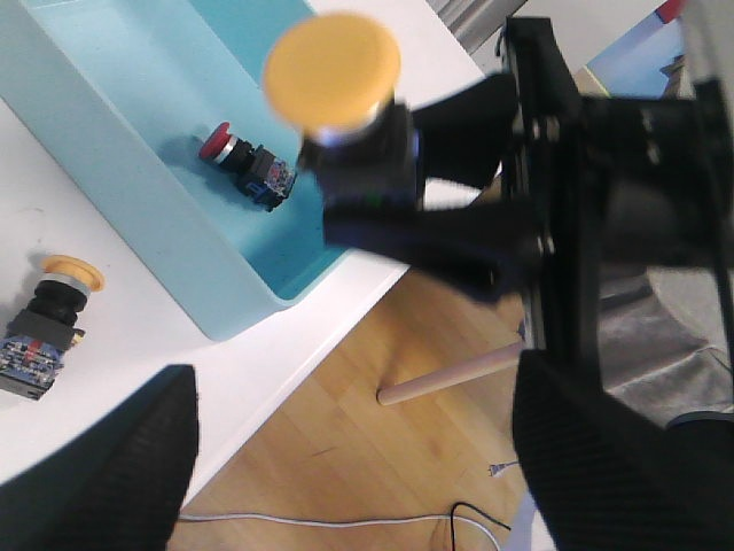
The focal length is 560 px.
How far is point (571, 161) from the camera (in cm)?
17.9
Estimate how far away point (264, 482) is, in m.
1.223
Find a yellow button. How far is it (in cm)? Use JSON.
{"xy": [333, 69], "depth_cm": 14.4}
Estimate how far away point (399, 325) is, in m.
1.669
